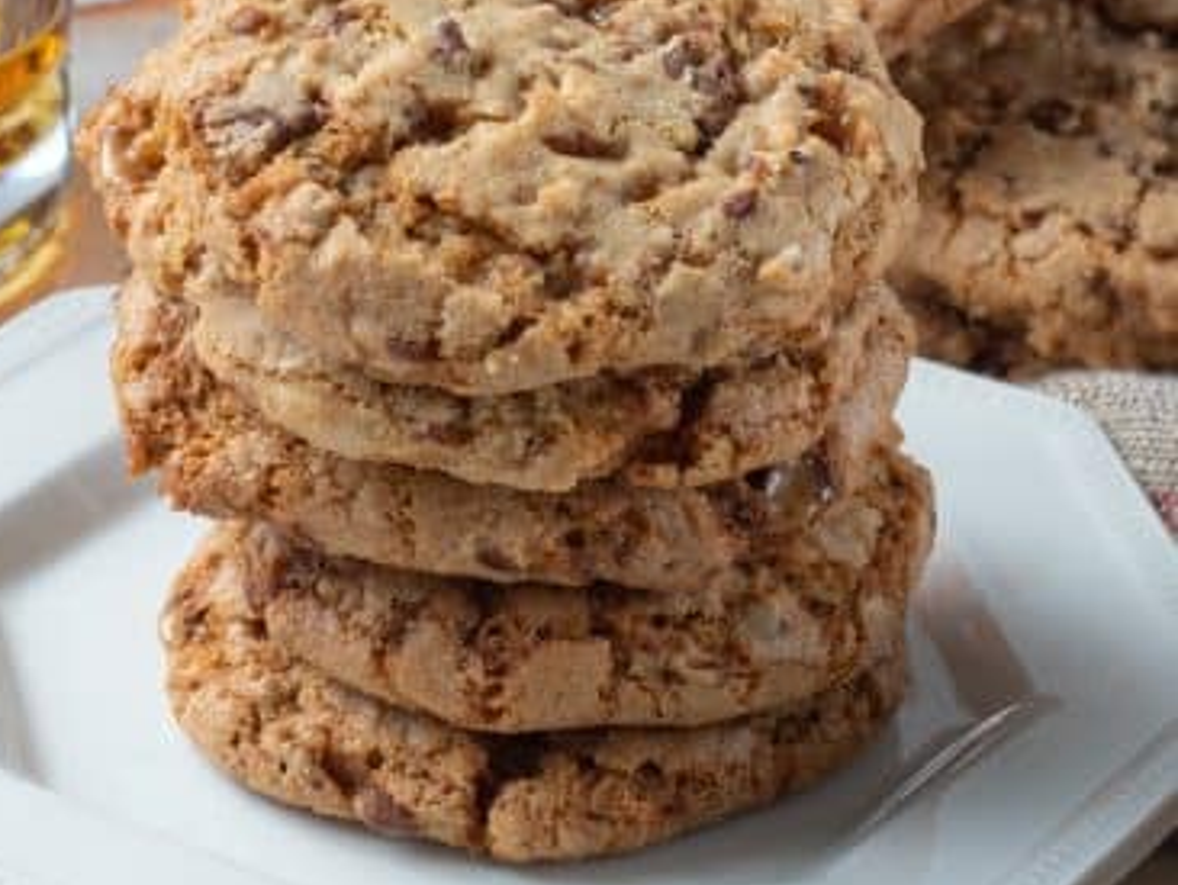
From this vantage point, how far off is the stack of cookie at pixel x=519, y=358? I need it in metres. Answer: 0.557
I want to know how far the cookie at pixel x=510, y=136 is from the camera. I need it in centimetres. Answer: 57.4
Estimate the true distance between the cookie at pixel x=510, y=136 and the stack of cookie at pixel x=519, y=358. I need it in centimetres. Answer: 2.8
